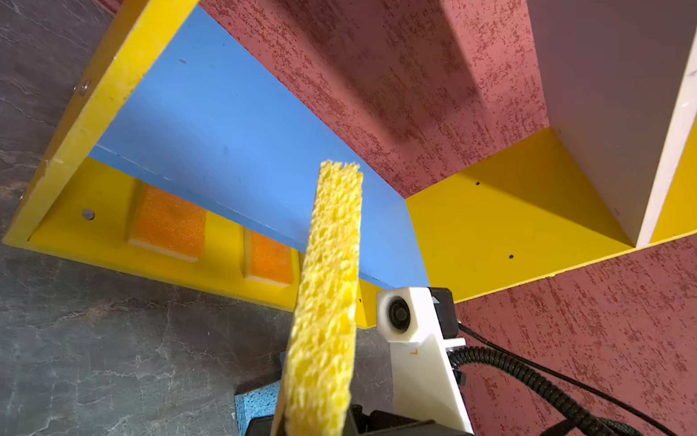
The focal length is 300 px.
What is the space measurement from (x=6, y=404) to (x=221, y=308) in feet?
0.583

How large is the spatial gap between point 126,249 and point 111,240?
14 mm

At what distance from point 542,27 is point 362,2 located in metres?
0.228

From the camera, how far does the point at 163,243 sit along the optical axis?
0.894 ft

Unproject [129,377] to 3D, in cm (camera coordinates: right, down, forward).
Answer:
(-18.3, 12.5, 23.5)

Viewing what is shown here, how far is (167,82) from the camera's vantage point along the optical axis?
20.4cm

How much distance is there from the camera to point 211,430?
275 millimetres

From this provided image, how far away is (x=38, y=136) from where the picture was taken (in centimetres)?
23.9

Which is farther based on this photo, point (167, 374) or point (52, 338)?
point (167, 374)

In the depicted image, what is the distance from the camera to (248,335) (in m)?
0.352

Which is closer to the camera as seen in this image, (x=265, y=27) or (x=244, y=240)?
(x=244, y=240)

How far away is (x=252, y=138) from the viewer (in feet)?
0.871

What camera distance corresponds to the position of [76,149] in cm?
14.5

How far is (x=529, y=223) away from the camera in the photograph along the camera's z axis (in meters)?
0.478

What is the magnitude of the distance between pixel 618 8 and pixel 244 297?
39.5 centimetres

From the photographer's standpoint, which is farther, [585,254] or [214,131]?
[585,254]

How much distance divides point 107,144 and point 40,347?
160 millimetres

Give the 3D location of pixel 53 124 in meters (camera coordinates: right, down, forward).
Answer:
(-0.278, -0.082, 0.252)

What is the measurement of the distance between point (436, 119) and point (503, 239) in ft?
0.868

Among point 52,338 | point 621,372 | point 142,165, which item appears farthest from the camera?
point 621,372

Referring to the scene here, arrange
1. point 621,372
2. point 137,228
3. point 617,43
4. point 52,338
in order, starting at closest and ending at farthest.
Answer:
point 52,338 → point 617,43 → point 137,228 → point 621,372

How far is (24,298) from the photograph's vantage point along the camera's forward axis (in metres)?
0.197

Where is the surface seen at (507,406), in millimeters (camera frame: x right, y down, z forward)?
(341, 384, 707)
